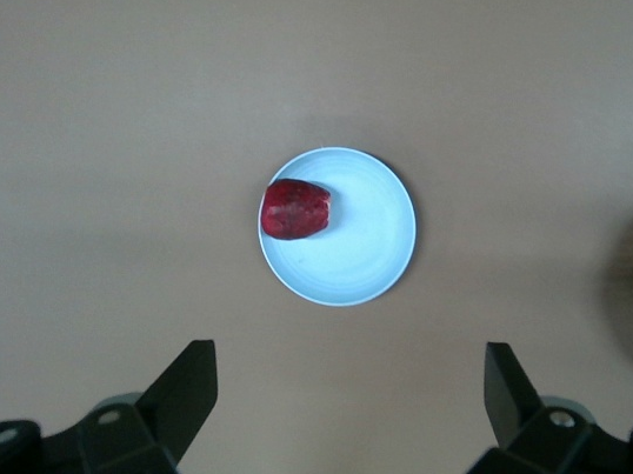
You point straight at the dark red apple located at (x=295, y=208) after moving 8.6 cm left and 1.6 cm up.
Laterally, the light blue plate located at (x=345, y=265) lies away from the gripper tips by 3.4 cm left.
The forward offset of the dark red apple located at (x=295, y=208) from the gripper's fingertips along the gripper's pointing direction is 36.6 cm.
Ignoring sideways offset, the light blue plate is ahead of the fingertips along the gripper's axis by 41.9 cm.
